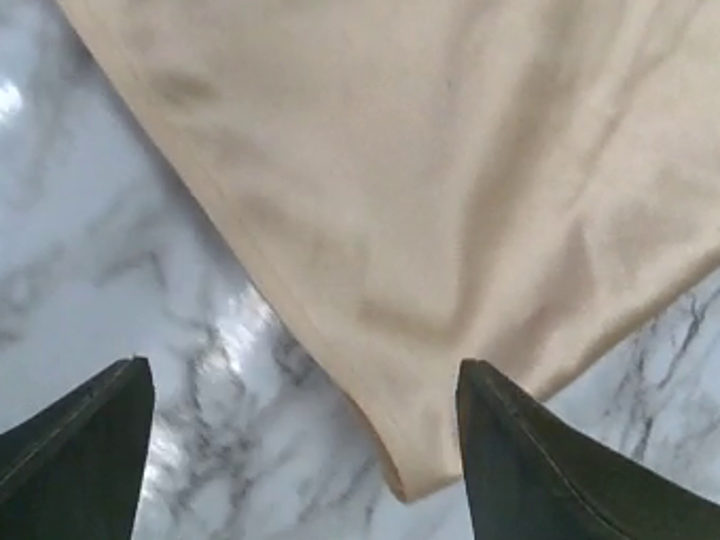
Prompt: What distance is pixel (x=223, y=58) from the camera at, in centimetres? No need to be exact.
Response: around 22cm

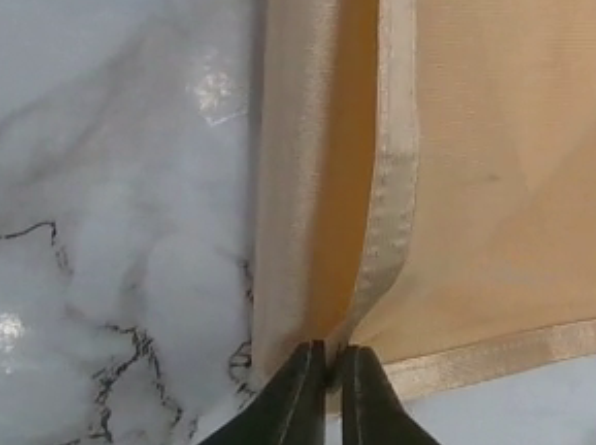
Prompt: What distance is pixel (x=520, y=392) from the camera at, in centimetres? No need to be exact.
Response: around 19cm

